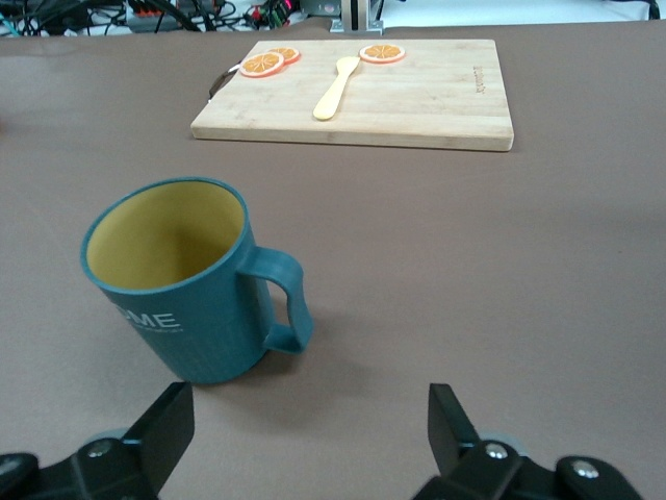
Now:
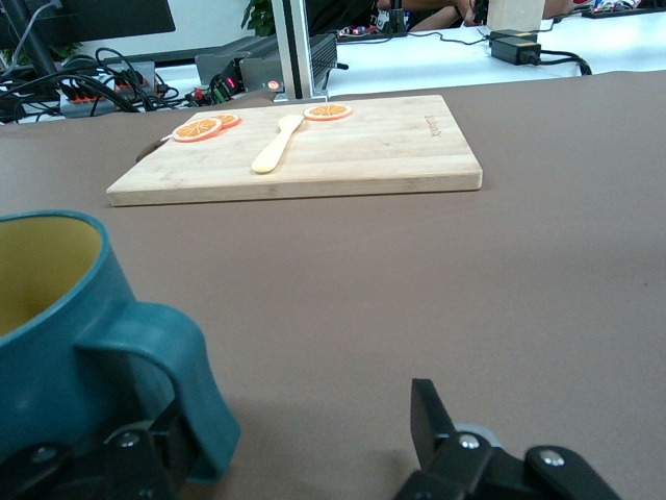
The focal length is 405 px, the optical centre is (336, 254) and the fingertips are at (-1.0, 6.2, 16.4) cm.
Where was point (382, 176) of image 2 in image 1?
[425, 133]
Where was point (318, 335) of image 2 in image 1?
[364, 267]
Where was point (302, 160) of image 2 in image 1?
[357, 109]
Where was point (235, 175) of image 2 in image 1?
[299, 119]
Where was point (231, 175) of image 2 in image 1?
[295, 119]
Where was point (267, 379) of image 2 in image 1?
[327, 294]
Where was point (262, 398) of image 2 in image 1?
[324, 306]
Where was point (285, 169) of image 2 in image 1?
[342, 117]
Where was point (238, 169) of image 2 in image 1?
[301, 113]
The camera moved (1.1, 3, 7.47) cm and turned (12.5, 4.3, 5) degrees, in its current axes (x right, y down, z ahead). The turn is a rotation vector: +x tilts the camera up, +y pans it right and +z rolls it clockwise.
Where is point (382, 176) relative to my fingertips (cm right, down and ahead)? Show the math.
Match in image 1: (425, 133)
Lens distortion: small
Without the rotation = (425, 133) rotated by (-12.5, -4.3, -5) degrees = (384, 220)
Shift in y = 220 - 176 = 44 px
Pixels from centre = 220 - 254 = -34 px
Depth = (focal length * move down - pixels from centre * move ahead) / shift = (405 * 3 - (-34) * 7.47) / 44 = (1215 - (-253.98)) / 44 = 1468.98 / 44 = 33.4 cm
Right of the camera = (x - centre x) * depth / focal length = (382 - 336) * 33.4 / 405 = 3.8 cm
Down from the camera = (y - centre y) * depth / focal length = (176 - 254) * 33.4 / 405 = -6.4 cm
Offset = (right, down, depth) - fingertips = (3.8, -6.4, 33.4) - (-1.0, 6.2, 16.4) = (4.8, -12.6, 17.0) cm
Between the fingers? no
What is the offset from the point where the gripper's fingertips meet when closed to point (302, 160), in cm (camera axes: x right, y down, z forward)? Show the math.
Match in image 1: (357, 109)
Lens distortion: small
Without the rotation = (357, 109) rotated by (-12.5, -4.3, -5) degrees = (318, 203)
Shift in y = 203 - 160 = 43 px
Pixels from centre = 203 - 254 = -51 px
Depth = (focal length * move down - pixels from centre * move ahead) / shift = (405 * 3 - (-51) * 7.47) / 43 = (1215 - (-380.97)) / 43 = 1595.97 / 43 = 37.1 cm
Right of the camera = (x - centre x) * depth / focal length = (302 - 336) * 37.1 / 405 = -3.1 cm
Down from the camera = (y - centre y) * depth / focal length = (160 - 254) * 37.1 / 405 = -8.6 cm
Offset = (right, down, depth) - fingertips = (-3.1, -8.6, 37.1) - (-1.0, 6.2, 16.4) = (-2.1, -14.8, 20.7) cm
Between the fingers? no
